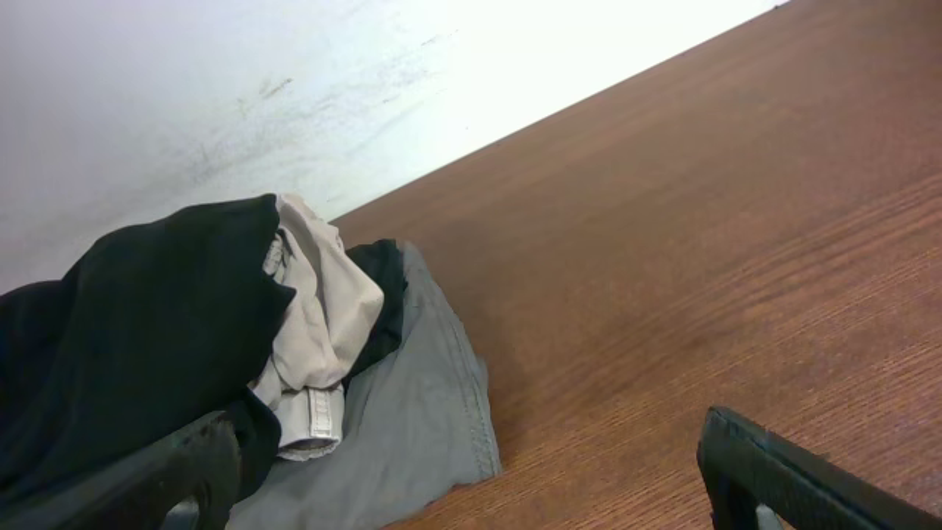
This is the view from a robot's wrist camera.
The straight-line distance between the gripper tips and the grey garment near (417,448) is 16.5 cm.
In the pointing direction, the distance still to close between the jaws and the black fabric near (377,258) is 26.8 cm.
To line the gripper up with the beige garment near (331,314), it needs to move 7.5 cm to the left.
The remaining forward travel before the fingers are even with the black cloth near (136,339) is 10.8 cm.
Compared with the fingertips, the black fabric near (377,258) sits off to the side by 7.4 cm to the left.
In the pointing direction, the distance still to close between the jaws and the beige garment near (331,314) is 14.8 cm.
